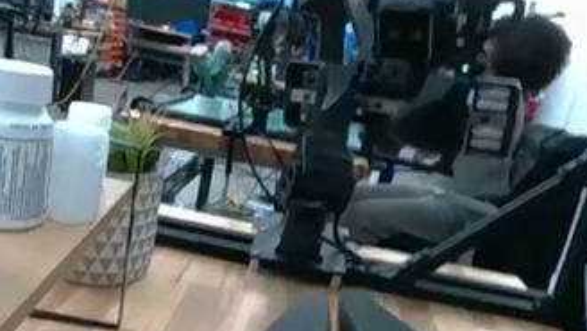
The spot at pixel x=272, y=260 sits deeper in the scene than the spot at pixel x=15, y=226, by 16.2 inches.
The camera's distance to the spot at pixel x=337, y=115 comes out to 28.1 inches.
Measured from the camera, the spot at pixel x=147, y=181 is 24.6 inches away.
